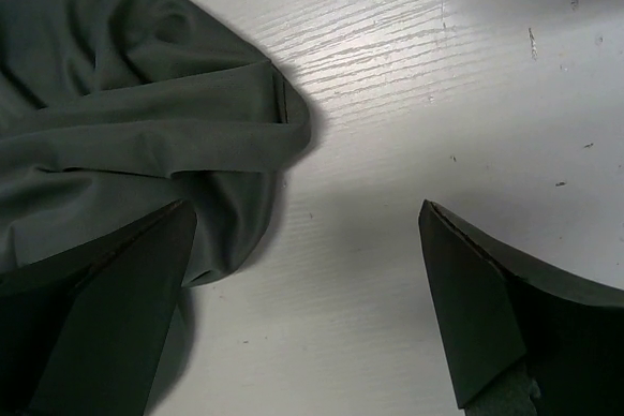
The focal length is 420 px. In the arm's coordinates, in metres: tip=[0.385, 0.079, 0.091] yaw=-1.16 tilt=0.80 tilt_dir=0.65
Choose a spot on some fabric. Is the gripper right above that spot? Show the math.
Fabric: pixel (127, 105)
Where the gripper would land: (346, 179)
Gap right in the image ≈ -0.101 m
Gap up in the image ≈ 0.038 m
Image right, in the arm's axes = (cos(yaw), sin(yaw)) = (cos(-1.16), sin(-1.16)) = (0.399, -0.917)
Image up, in the arm's axes = (-sin(yaw), cos(yaw)) = (0.917, 0.399)
Move = gap right × image right + gap up × image up = -0.101 × (0.399, -0.917) + 0.038 × (0.917, 0.399) = (-0.005, 0.108) m
Target = tip + move = (0.385, 0.079) + (-0.005, 0.108) = (0.380, 0.187) m
Length of the move = √((-0.005)² + 0.108²) = 0.108 m
Lined up (within 0.02 m)? 0.108 ≥ 0.02, so no
